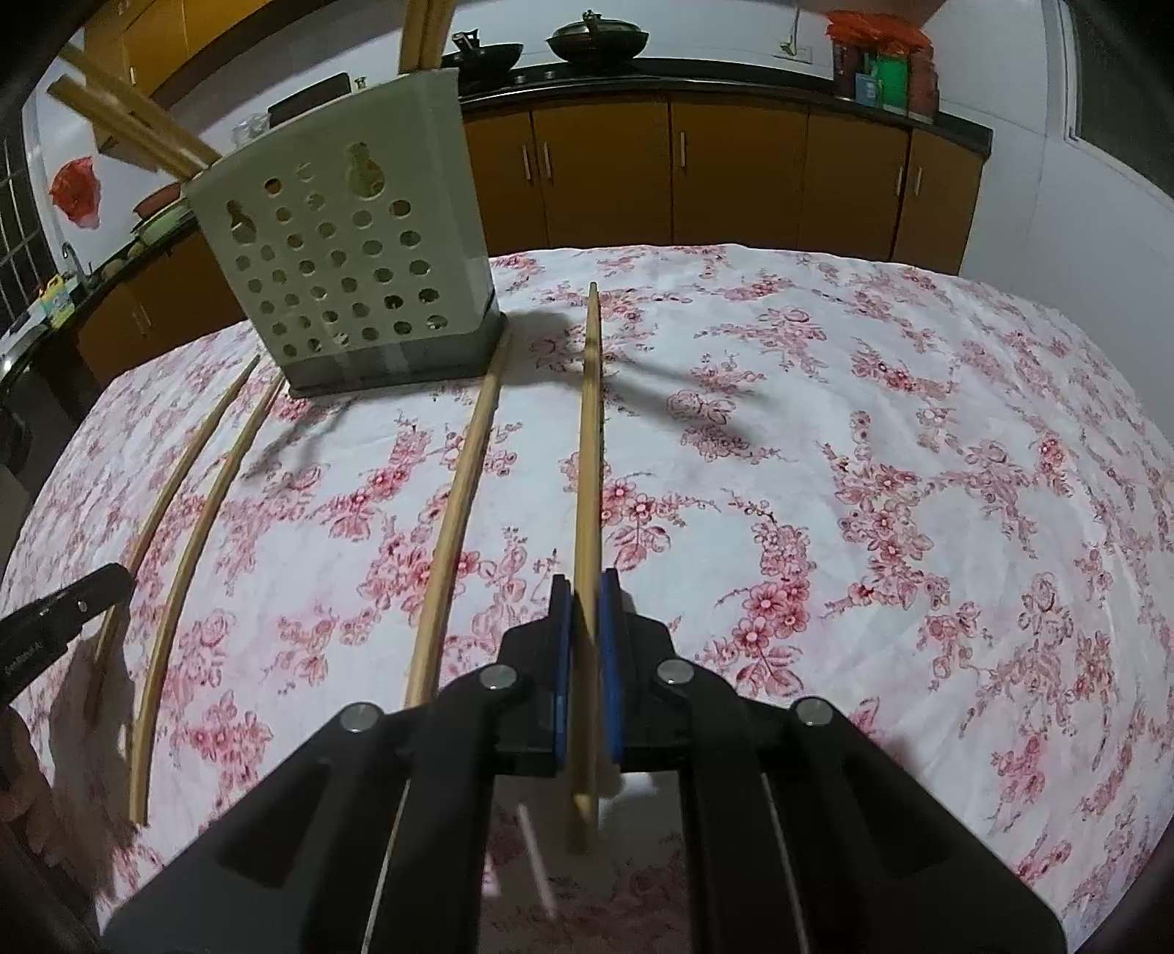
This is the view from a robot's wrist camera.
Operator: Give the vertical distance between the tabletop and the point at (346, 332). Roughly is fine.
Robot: 3 cm
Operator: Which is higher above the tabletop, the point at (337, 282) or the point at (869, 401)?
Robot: the point at (337, 282)
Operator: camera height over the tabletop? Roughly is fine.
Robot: 12 cm
